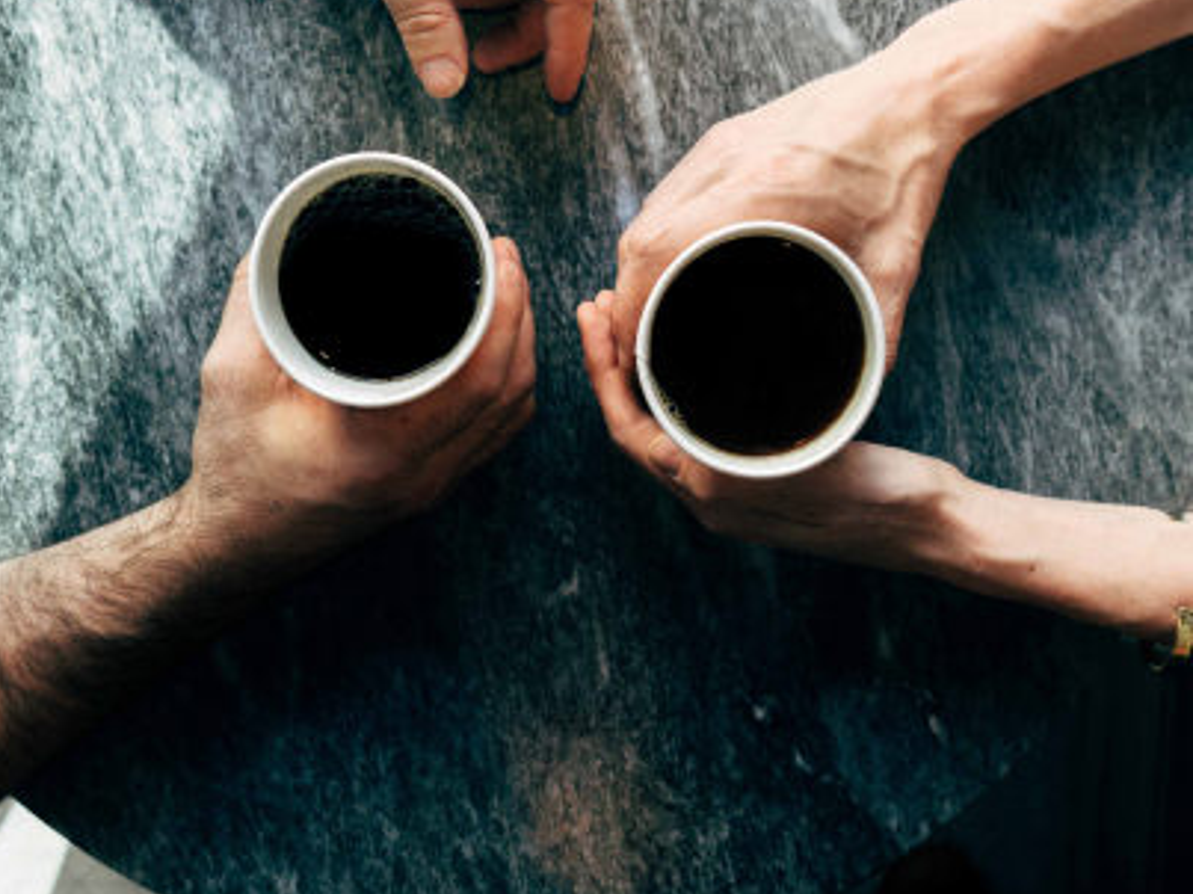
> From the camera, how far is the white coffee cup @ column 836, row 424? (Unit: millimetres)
Approximately 578mm
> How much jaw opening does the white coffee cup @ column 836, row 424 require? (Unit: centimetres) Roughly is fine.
Approximately 9cm
